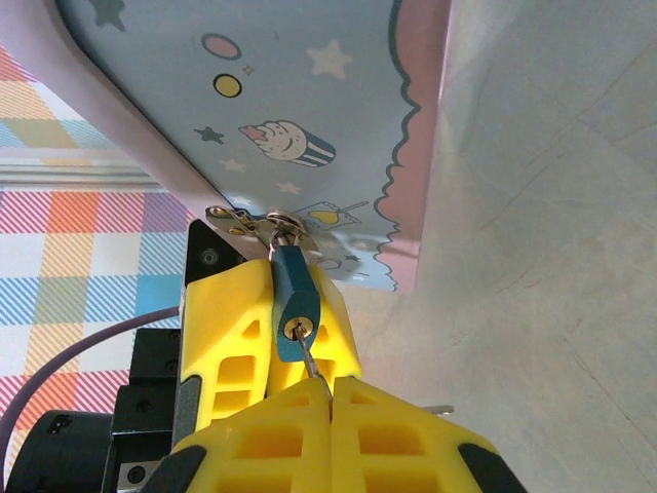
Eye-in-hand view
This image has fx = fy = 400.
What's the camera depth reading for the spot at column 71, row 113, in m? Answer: 0.643
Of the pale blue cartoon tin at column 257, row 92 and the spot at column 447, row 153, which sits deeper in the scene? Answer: spot at column 447, row 153
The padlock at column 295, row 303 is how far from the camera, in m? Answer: 0.105
